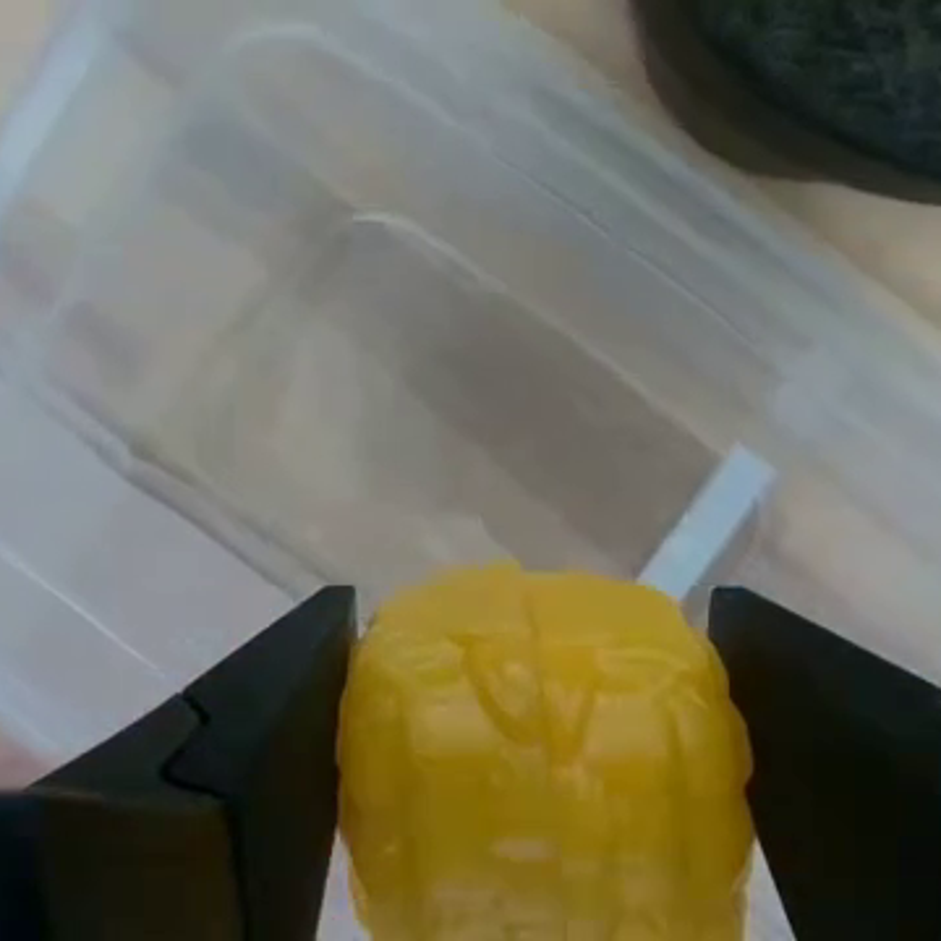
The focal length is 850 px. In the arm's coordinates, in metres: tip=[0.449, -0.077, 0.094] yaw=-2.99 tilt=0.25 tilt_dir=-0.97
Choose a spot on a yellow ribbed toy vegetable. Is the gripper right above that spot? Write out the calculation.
Yellow ribbed toy vegetable: at (542, 704)
Spot straight below the gripper: (554, 621)
Gap right in the image ≈ -0.001 m
Gap up in the image ≈ 0.001 m
Image right, in the arm's axes = (cos(yaw), sin(yaw)) = (cos(-2.99), sin(-2.99)) = (-0.989, -0.151)
Image up, in the arm's axes = (-sin(yaw), cos(yaw)) = (0.151, -0.989)
Move = gap right * image right + gap up * image up = -0.001 * (-0.989, -0.151) + 0.001 * (0.151, -0.989) = (0.001, -0.001) m
New position = tip + move = (0.449, -0.077) + (0.001, -0.001) = (0.450, -0.078) m
Distance to move = sqrt(0.001^2 + (-0.001)^2) = 0.001 m
Lined up (within 0.02 m)? 0.001 < 0.02, so yes
